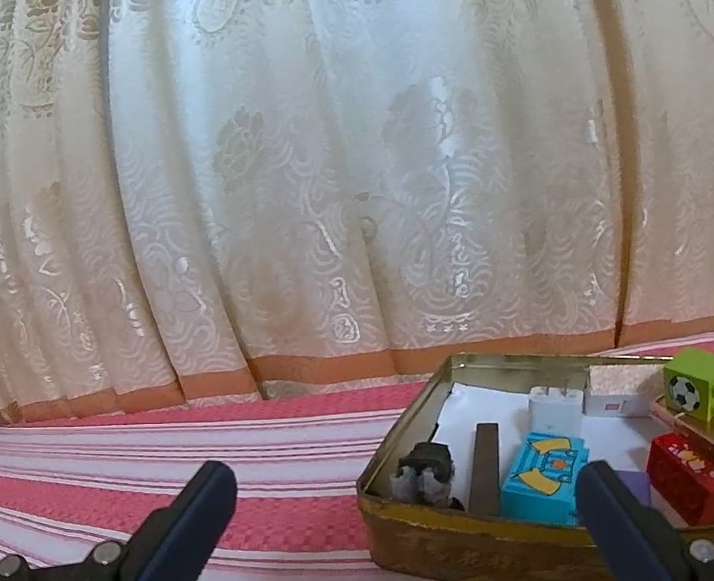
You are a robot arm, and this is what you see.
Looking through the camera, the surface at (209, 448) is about 34.3 centimetres away.
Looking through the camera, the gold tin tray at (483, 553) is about 15.1 centimetres away.
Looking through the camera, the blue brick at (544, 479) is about 18.4 centimetres away.
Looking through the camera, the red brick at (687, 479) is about 15.2 centimetres away.
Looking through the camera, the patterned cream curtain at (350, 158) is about 38.8 centimetres away.
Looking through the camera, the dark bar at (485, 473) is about 21.1 centimetres away.
